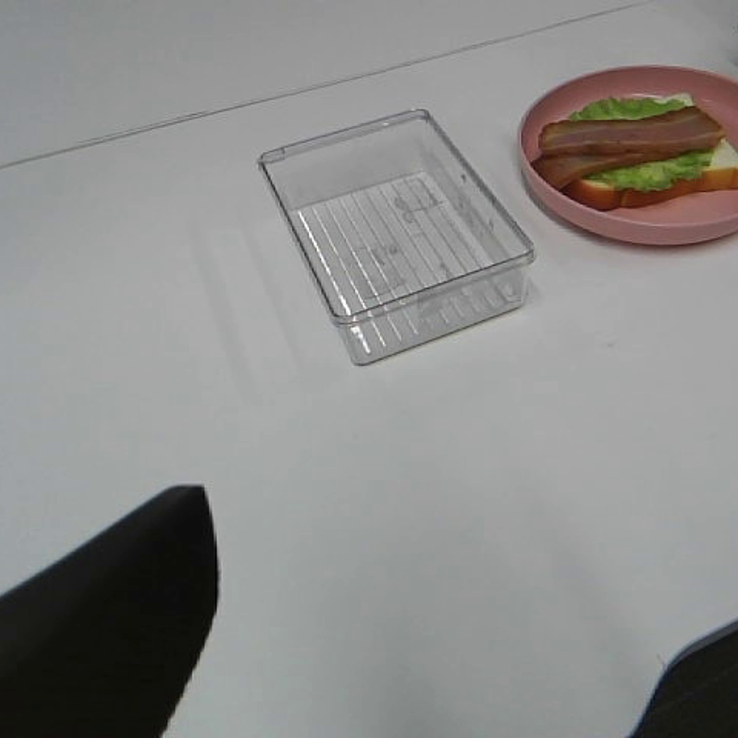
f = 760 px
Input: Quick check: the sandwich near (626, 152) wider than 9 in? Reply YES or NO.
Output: NO
